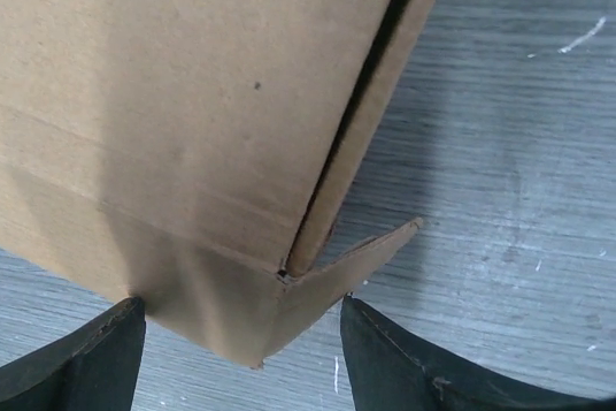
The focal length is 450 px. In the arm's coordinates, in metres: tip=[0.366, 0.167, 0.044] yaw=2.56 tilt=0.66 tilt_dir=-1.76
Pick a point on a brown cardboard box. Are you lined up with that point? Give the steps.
Brown cardboard box: pixel (151, 131)
Going straight down, the gripper lands at: (238, 305)
Error right in the image ≈ -0.009 m
Error up in the image ≈ 0.057 m
Image right, in the arm's axes = (cos(yaw), sin(yaw)) = (cos(2.56), sin(2.56)) = (-0.836, 0.549)
Image up, in the arm's axes = (-sin(yaw), cos(yaw)) = (-0.549, -0.836)
Move = error right × image right + error up × image up = -0.009 × (-0.836, 0.549) + 0.057 × (-0.549, -0.836) = (-0.024, -0.053) m
New position = tip + move = (0.366, 0.167) + (-0.024, -0.053) = (0.342, 0.114) m
Length of the move = √((-0.024)² + (-0.053)²) = 0.058 m
Lined up (within 0.02 m)? 0.058 ≥ 0.02, so no
